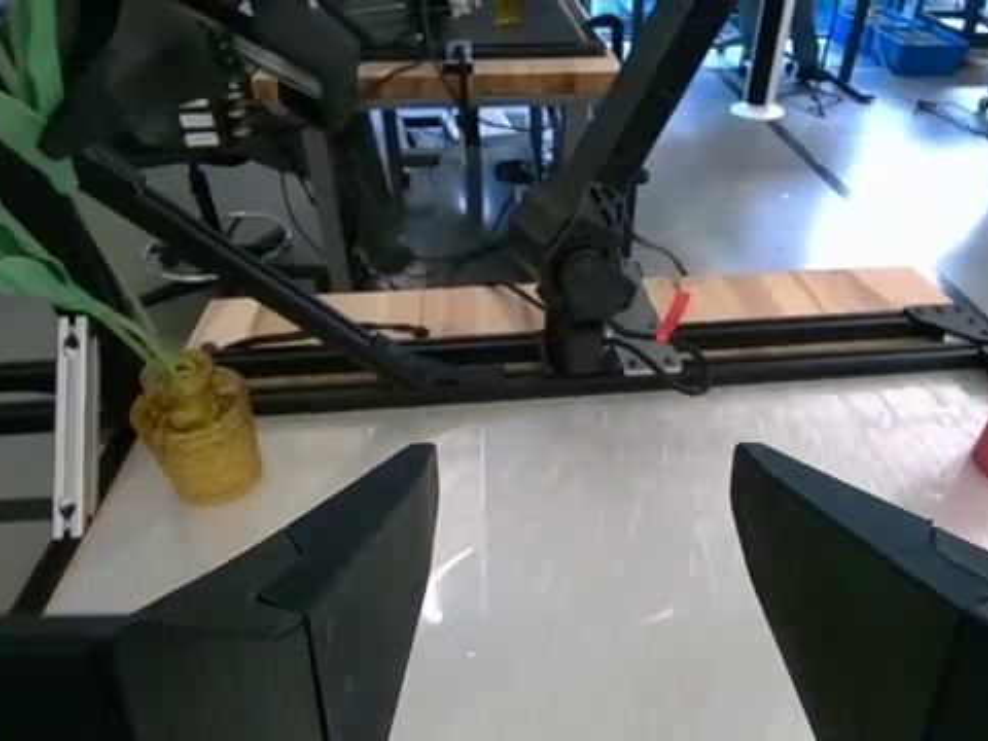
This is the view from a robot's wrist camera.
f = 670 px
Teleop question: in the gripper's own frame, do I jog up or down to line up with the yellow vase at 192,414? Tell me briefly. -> Move the gripper down.
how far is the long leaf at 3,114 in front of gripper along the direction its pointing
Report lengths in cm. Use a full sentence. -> The forward offset of the long leaf at 3,114 from the gripper's fingertips along the approach axis is 17.7 cm.
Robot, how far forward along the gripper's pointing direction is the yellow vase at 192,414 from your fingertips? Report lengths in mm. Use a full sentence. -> In the pointing direction, the distance still to close between the jaws and the yellow vase at 192,414 is 299 mm.
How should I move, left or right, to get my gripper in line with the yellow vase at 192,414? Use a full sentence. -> To line up with the yellow vase at 192,414, the gripper must shift left.
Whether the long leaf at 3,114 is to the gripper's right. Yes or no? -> No
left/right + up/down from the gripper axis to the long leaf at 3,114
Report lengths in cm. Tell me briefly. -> Shift 21.8 cm left and 5.7 cm up.
